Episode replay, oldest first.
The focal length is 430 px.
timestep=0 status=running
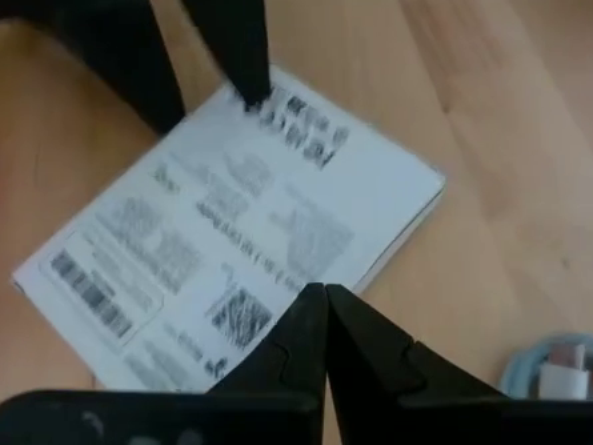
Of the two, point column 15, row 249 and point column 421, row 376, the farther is point column 15, row 249.
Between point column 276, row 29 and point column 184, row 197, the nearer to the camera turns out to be point column 184, row 197.
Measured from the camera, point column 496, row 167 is 16.3 cm away.
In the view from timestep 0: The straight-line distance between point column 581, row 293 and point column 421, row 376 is 11.2 cm.
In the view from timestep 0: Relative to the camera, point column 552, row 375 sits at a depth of 12.4 cm.
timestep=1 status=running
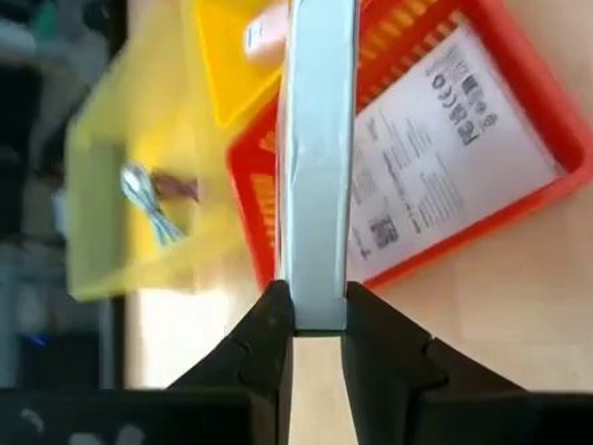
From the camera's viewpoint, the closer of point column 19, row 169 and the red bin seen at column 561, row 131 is the red bin seen at column 561, row 131.
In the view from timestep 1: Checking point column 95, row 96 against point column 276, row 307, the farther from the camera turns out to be point column 95, row 96.
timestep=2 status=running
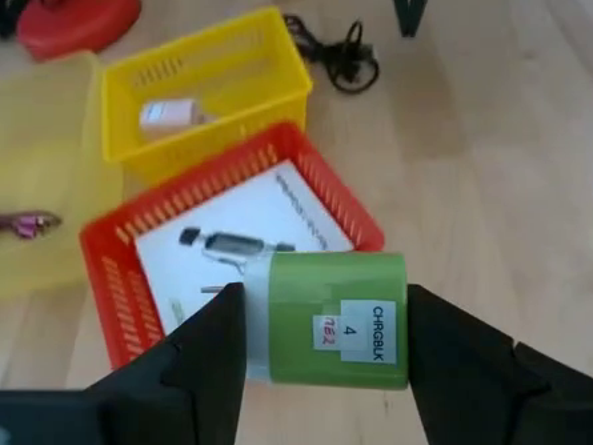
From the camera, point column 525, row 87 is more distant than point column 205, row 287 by 8.3 cm.
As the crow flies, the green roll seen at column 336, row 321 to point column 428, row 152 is 24.7 cm.
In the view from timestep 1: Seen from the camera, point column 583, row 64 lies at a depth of 17.7 cm.
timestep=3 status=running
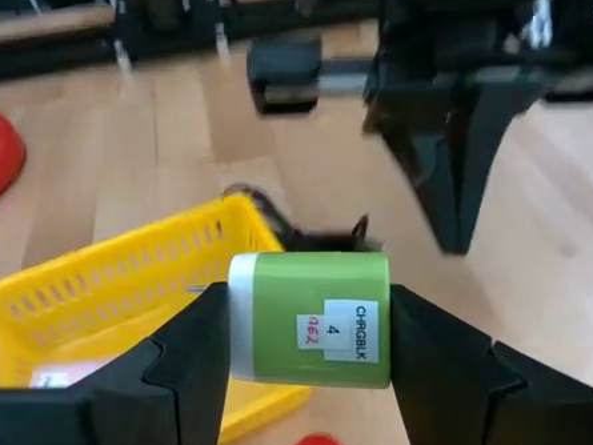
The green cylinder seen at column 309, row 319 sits 9.4 cm from the camera.
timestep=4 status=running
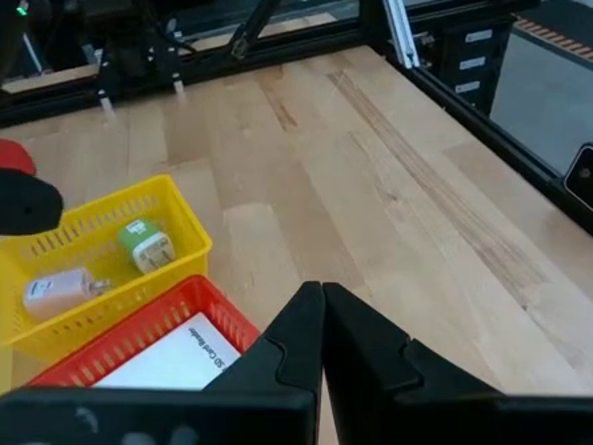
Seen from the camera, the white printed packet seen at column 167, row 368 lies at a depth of 26.0 cm.
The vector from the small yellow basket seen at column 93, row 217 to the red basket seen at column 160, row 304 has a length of 13.2 cm.
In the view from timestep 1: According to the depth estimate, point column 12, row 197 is 299.2 cm from the camera.
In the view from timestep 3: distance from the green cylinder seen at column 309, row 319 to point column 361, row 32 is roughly 44.7 cm
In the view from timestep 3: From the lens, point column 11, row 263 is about 27.7 cm away.
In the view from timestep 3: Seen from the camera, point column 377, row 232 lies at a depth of 28.5 cm.
